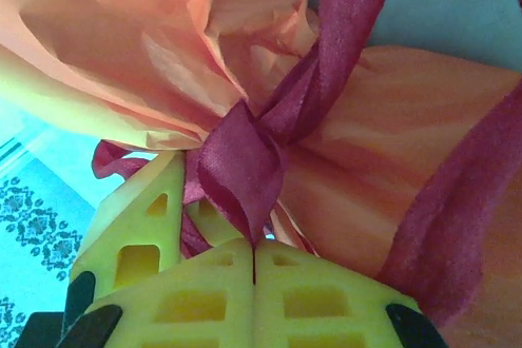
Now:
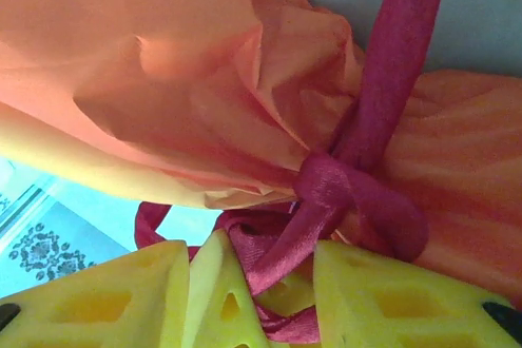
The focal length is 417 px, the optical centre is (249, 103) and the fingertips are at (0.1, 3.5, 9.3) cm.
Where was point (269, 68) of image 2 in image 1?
[219, 14]
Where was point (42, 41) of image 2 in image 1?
out of view
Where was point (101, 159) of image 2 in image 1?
[48, 87]
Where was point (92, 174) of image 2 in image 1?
[41, 102]
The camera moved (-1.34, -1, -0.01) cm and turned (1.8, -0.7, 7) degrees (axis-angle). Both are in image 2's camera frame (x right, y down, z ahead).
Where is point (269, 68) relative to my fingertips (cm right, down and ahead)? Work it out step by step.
In image 1: (219, 14)
Lens distortion: small
Without the rotation = (219, 14) rotated by (-1.8, 0.7, -7) degrees = (215, 32)
Disparity in x = 215 − 269 = -54 px
Pixels from centre = 215 − 249 = -34 px
Depth = (focal length × move right − pixels from centre × move ahead) / disparity = (417 × (-1.34) − (-34) × (-0.01)) / (-54) = (-558.78 − 0.34) / (-54) = -559.12 / (-54) = 10.4 cm
Right of the camera = (x − centre x) × depth / focal length = (269 − 249) × 10.4 / 417 = 0.5 cm
Down from the camera = (y − centre y) × depth / focal length = (68 − 103) × 10.4 / 417 = -0.9 cm
Offset = (right, down, depth) − fingertips = (0.5, -0.9, 10.4) − (0.1, 3.5, 9.3) = (0.4, -4.4, 1.1) cm
If I closed now, would that point be between the fingertips? no
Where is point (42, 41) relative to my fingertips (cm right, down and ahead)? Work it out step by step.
In image 1: out of view, so can't triangulate
Depth by eye ≈ 8.9 cm
Right of the camera = (x − centre x) × depth / focal length = (42 − 249) × 8.9 / 417 = -4.4 cm
Down from the camera = (y − centre y) × depth / focal length = (41 − 103) × 8.9 / 417 = -1.3 cm
Offset = (right, down, depth) − fingertips = (-4.4, -1.3, 8.9) − (0.1, 3.5, 9.3) = (-4.5, -4.8, -0.4) cm
If I closed now, would that point be between the fingertips? no
